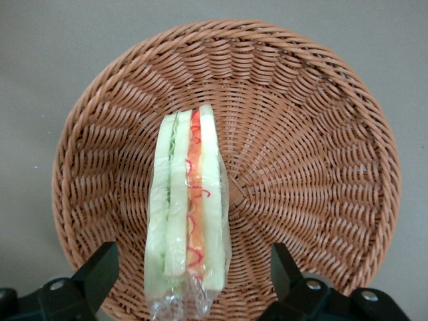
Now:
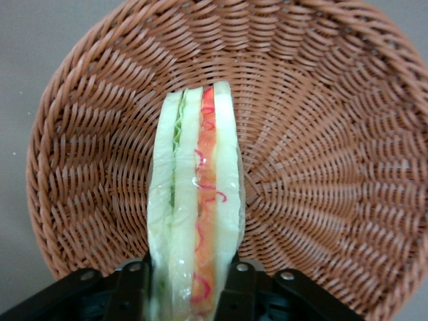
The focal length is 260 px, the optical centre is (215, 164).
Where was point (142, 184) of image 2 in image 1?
[146, 191]
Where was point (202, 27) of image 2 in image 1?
[194, 62]
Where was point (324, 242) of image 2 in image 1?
[303, 236]
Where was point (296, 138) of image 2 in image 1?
[274, 149]
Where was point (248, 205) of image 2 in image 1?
[236, 206]
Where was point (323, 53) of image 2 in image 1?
[292, 80]
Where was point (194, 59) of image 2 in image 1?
[188, 86]
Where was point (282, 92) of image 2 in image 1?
[261, 111]
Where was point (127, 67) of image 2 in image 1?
[134, 94]
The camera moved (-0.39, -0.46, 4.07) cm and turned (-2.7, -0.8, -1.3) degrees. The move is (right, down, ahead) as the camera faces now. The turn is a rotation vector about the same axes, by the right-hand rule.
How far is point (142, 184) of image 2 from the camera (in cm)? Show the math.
Match in image 1: (146, 191)
Lens distortion: small
Corrected for the turn = (146, 191) rotated by (2.7, 0.8, 1.3) degrees = (150, 177)
Disparity in x = 150 - 142 = 8 px, too small to triangulate
Estimated depth ~ 21.8 cm
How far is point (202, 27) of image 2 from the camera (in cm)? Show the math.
Match in image 1: (194, 62)
Lens distortion: small
Corrected for the turn = (194, 62) rotated by (2.7, 0.8, 1.3) degrees = (200, 47)
Disparity in y = 47 - 27 = 20 px
Pixels from centre = 47 - 164 = -117 px
Depth = (focal length * move down - pixels from centre * move ahead) / disparity = (260 * (-0.46) - (-117) * 4.07) / 20 = (-119.6 - (-476.19)) / 20 = 356.59 / 20 = 17.8 cm
